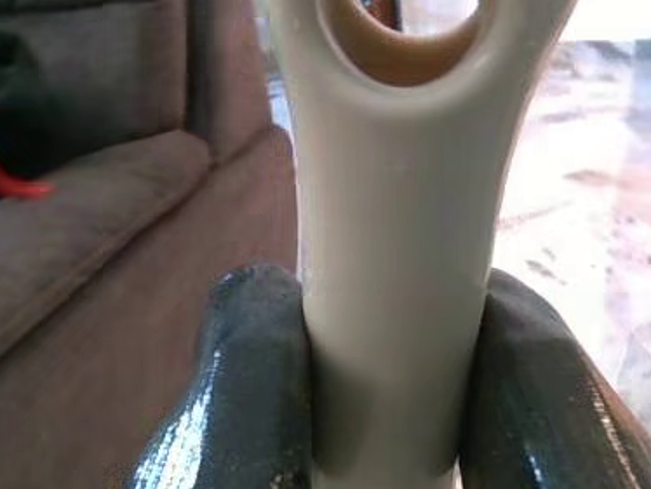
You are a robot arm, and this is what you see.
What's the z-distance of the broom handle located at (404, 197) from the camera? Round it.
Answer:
7 centimetres
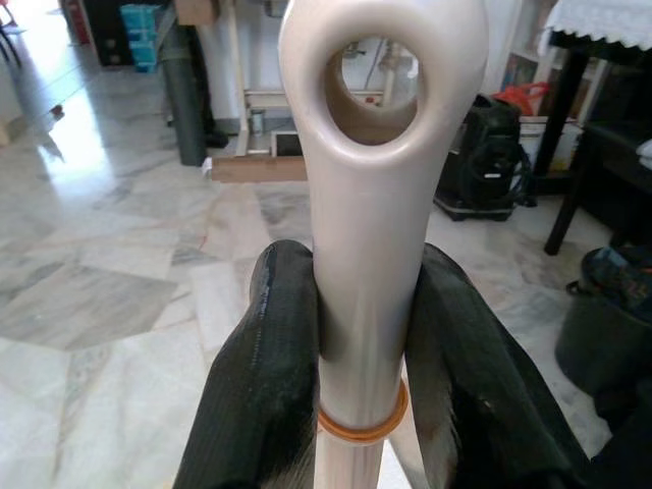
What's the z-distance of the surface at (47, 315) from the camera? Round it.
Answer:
110 centimetres
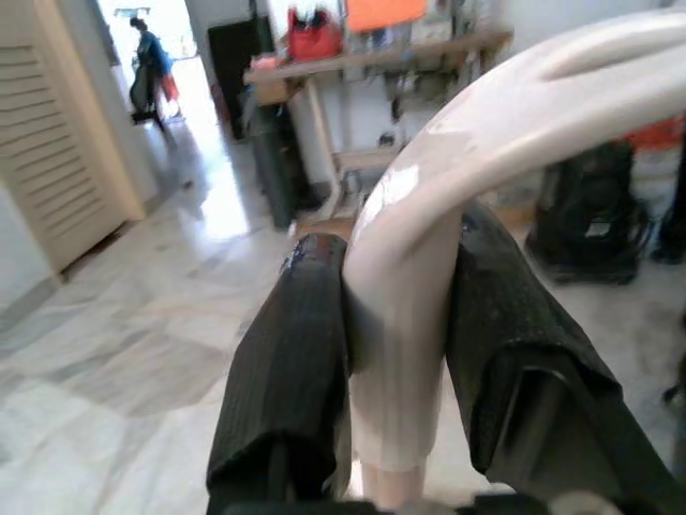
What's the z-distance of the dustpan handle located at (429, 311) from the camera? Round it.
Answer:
7 centimetres
